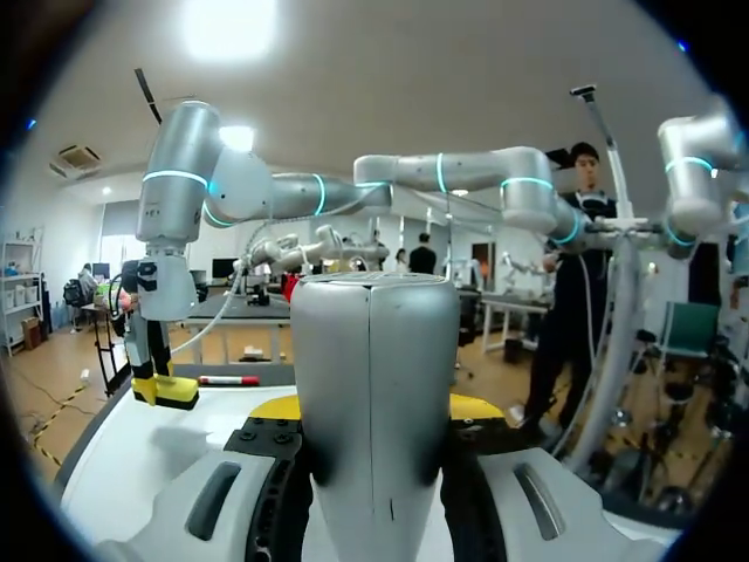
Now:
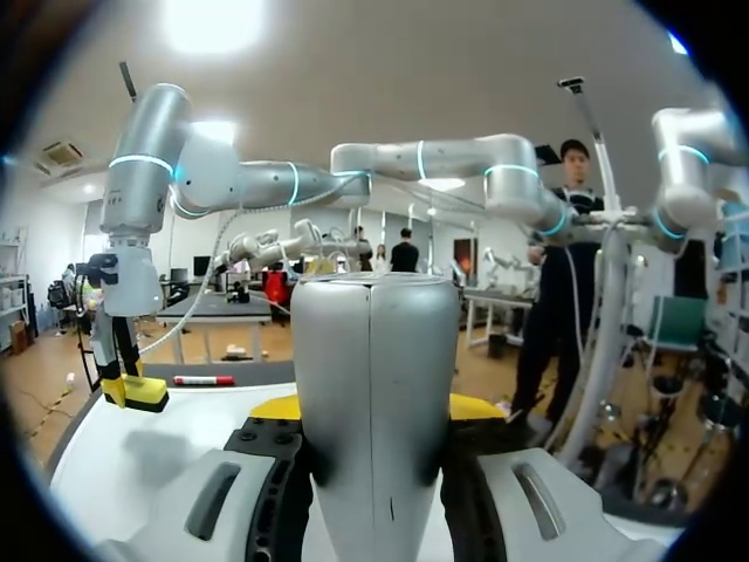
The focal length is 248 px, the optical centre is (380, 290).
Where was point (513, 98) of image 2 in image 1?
[527, 103]
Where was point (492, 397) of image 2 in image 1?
[505, 401]
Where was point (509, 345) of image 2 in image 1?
[525, 350]
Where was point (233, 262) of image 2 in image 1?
[254, 266]
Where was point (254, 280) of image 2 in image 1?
[273, 283]
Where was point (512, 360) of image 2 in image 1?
[526, 364]
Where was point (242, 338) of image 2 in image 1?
[261, 340]
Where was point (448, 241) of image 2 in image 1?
[466, 246]
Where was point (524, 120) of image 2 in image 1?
[539, 124]
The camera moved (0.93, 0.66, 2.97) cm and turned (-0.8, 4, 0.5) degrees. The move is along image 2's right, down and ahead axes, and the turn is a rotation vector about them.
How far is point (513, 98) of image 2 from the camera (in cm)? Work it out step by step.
Same point in image 1: (527, 103)
Lens distortion: too large to triangulate
Estimated depth ~ 155.5 cm
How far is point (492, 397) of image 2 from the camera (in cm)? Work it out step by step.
Same point in image 1: (505, 401)
Lens distortion: too large to triangulate
Estimated depth ~ 179.2 cm
